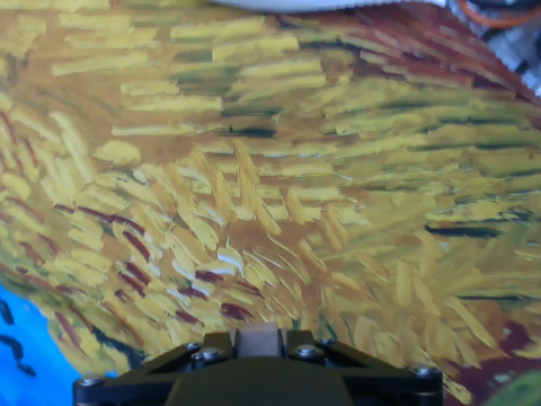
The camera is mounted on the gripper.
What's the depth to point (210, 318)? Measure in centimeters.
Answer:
43.9 centimeters
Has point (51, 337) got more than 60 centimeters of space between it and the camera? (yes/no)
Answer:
No
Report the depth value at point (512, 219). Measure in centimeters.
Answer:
43.5 centimeters
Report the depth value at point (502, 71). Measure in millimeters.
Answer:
431 millimeters
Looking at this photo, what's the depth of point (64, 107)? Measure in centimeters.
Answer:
43.4 centimeters
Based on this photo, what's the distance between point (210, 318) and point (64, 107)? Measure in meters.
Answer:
0.219 meters
